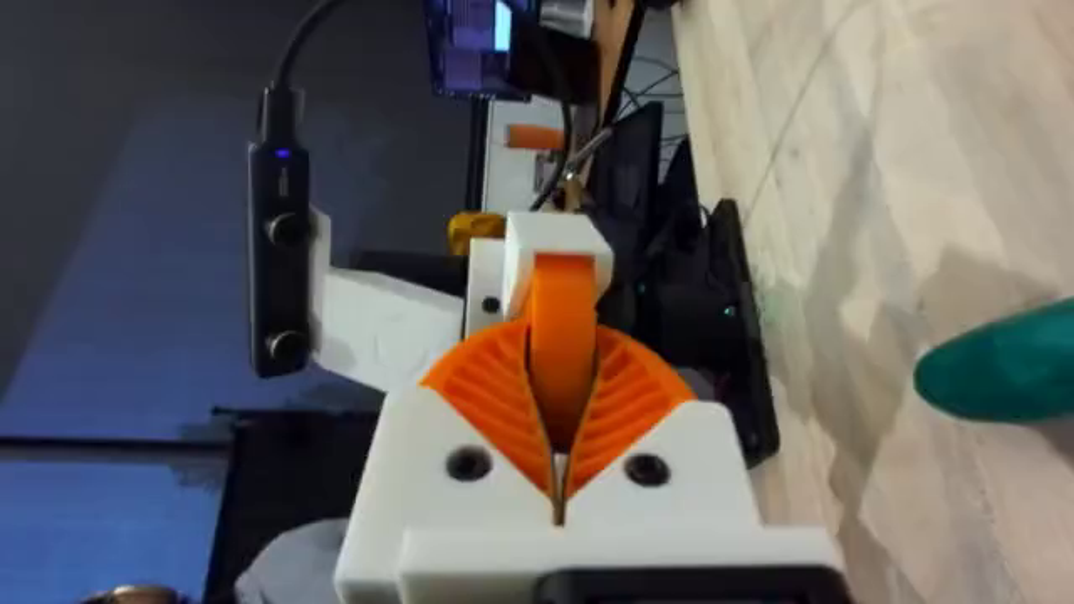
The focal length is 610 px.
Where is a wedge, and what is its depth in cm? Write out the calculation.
Position in the image: (563, 343)
Opposite edges: (527, 354), (596, 351)
Span in the image = √((596 - 527)² + (354 - 351)²) = 69 px
Real span ≈ 1.7 cm
Depth = focal length × real span / span in the image = 610 × 1.7 / 69 = 15.0 cm
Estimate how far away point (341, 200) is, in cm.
166.2
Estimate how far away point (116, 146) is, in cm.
161.8
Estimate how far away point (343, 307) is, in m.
0.304
